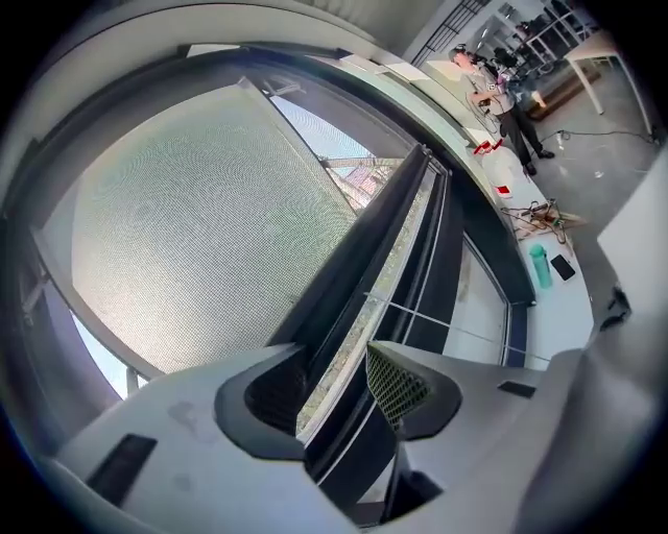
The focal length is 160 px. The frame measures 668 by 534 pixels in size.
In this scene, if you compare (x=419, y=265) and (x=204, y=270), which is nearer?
(x=419, y=265)

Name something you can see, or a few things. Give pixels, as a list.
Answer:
- white desk (597, 47)

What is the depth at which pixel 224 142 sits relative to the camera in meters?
0.334

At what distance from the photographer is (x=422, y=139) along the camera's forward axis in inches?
11.92

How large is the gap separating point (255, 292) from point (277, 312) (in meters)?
0.087

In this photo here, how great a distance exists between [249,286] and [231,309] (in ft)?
0.256

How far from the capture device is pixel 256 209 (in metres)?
0.409

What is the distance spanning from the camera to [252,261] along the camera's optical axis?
400mm

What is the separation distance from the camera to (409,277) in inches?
6.64

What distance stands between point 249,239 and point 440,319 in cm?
45.4

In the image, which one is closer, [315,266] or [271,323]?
[271,323]

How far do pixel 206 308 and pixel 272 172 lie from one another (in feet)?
1.429

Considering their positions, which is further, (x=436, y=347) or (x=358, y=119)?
(x=358, y=119)

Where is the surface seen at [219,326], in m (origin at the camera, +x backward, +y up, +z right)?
(-0.333, -0.156, -0.300)

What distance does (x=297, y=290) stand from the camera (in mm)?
483

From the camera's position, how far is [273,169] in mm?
439

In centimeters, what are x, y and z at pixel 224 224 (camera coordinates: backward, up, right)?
(-35.4, 10.8, -29.3)

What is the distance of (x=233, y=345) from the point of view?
349 mm
